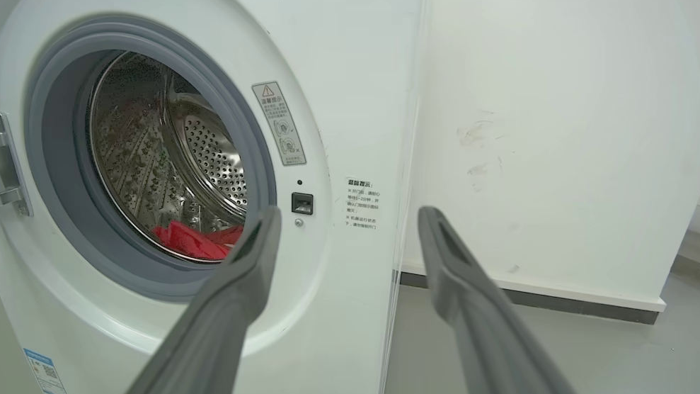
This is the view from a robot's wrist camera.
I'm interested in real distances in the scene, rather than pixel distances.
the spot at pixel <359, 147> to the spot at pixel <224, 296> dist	240 mm
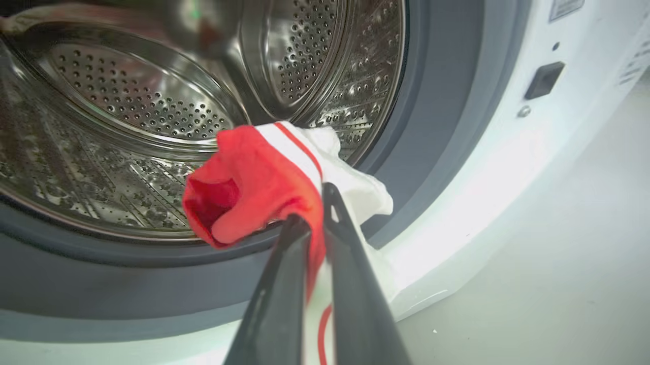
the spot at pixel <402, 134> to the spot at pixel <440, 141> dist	51 mm
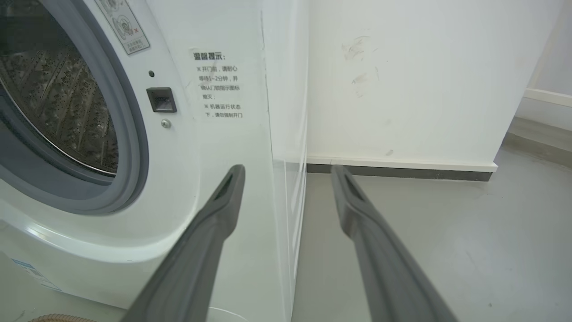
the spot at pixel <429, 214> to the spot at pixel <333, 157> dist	370 mm
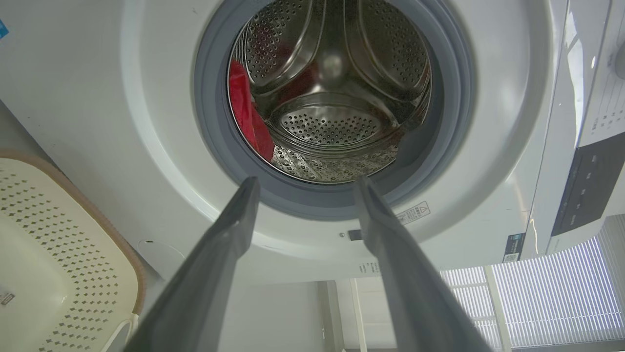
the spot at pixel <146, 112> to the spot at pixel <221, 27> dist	164 mm
